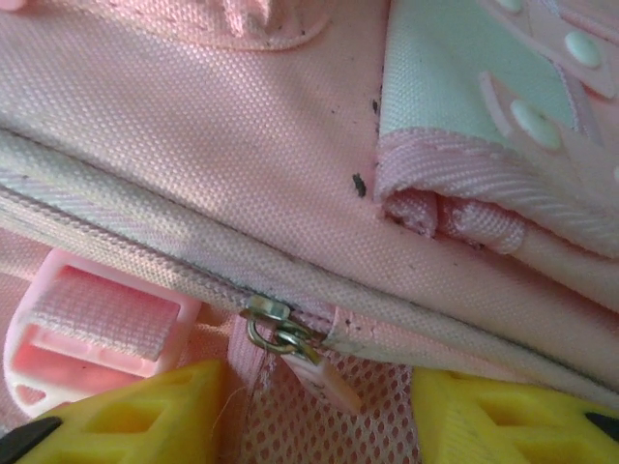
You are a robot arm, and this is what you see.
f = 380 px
the depth at the point at x=119, y=382? Tell me briefly. 7.5 centimetres, roughly.
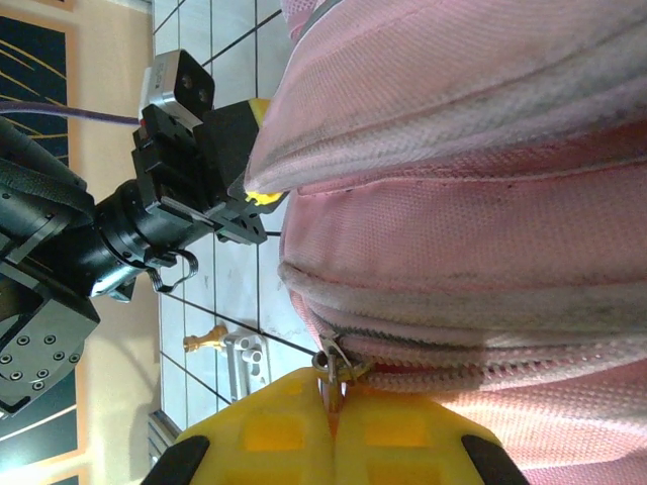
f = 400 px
the depth at the point at x=80, y=233? Tell me briefly. 25.4 centimetres, roughly.
